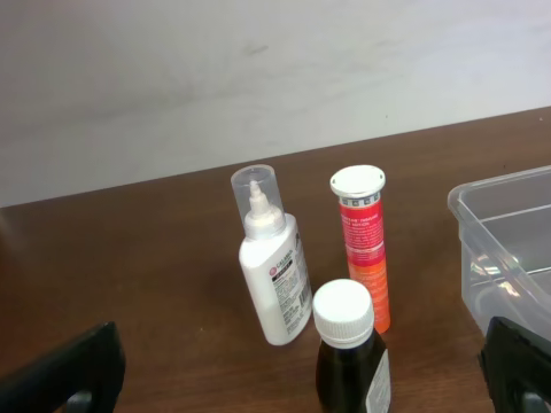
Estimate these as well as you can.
For alignment with the dark bottle at column 352, row 368, is a rightward move of the end effector required? yes
For alignment with the white cap at column 342, row 299, is a rightward move of the end effector required? yes
For alignment with the white bottle at column 271, row 251, is a rightward move of the end effector required? no
